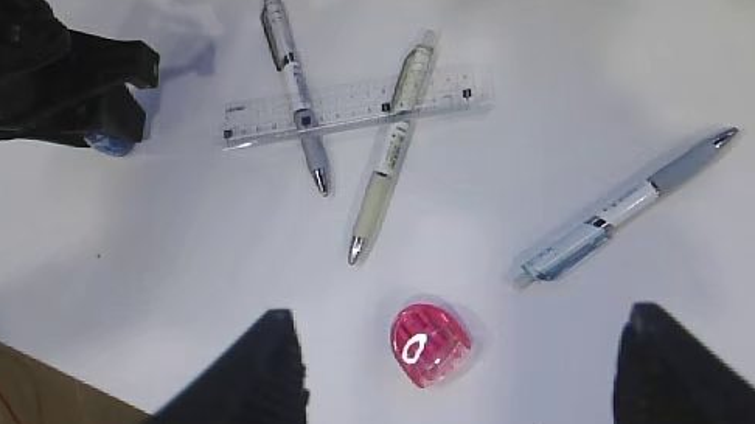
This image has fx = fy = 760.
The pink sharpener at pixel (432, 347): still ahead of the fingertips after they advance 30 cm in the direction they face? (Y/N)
N.
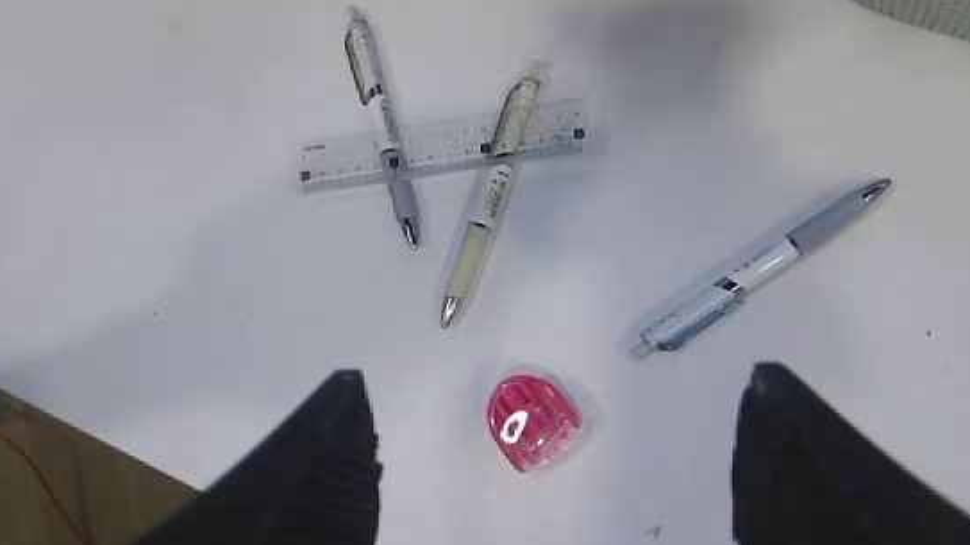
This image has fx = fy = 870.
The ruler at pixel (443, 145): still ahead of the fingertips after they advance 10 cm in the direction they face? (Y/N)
Y.
